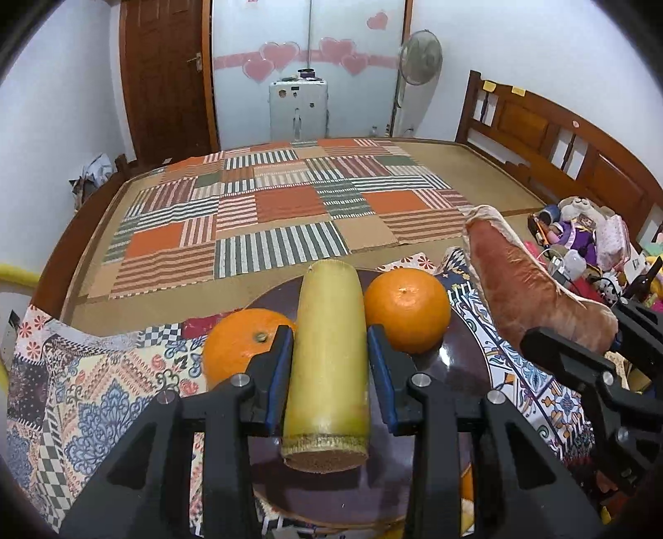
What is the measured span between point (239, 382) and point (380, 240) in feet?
1.768

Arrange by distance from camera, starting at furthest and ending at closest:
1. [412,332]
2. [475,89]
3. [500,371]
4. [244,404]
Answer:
1. [475,89]
2. [500,371]
3. [412,332]
4. [244,404]

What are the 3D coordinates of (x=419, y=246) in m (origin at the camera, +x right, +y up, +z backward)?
(0.206, 0.050, -0.578)

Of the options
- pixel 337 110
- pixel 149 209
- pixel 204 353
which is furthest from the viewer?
pixel 337 110

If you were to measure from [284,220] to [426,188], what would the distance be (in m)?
0.496

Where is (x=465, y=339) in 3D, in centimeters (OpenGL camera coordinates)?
(10.2, -5.5, -17.2)

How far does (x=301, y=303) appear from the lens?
0.132 m

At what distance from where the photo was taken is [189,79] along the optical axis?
5.046 feet

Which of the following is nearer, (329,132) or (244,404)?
(244,404)

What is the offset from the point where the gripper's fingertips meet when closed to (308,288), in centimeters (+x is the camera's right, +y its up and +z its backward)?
(-1.3, 2.4, -0.6)

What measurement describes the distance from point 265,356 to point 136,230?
752 millimetres

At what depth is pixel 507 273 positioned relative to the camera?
9.4 centimetres

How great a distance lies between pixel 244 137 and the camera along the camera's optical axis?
167.2cm

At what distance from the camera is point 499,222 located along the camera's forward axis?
9.4 centimetres

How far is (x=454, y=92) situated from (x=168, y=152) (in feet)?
8.264

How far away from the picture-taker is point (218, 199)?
69.3 cm

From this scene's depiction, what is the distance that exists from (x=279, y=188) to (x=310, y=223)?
0.695ft

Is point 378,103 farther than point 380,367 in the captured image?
Yes

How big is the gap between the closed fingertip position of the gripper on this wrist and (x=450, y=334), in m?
0.106

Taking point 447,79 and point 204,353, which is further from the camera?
point 447,79

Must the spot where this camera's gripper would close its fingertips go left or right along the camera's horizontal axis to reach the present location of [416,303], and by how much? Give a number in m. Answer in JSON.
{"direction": "right", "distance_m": 0.054}

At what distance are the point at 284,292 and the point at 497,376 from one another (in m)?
0.197

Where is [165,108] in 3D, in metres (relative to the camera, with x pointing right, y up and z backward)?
(-1.536, 1.466, -1.636)

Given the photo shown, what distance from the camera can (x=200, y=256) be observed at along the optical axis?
519mm

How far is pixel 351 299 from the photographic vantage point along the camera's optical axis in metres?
0.127

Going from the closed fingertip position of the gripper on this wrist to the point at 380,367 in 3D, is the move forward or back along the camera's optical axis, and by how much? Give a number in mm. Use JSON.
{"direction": "back", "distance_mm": 43}

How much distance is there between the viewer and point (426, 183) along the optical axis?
83.2cm
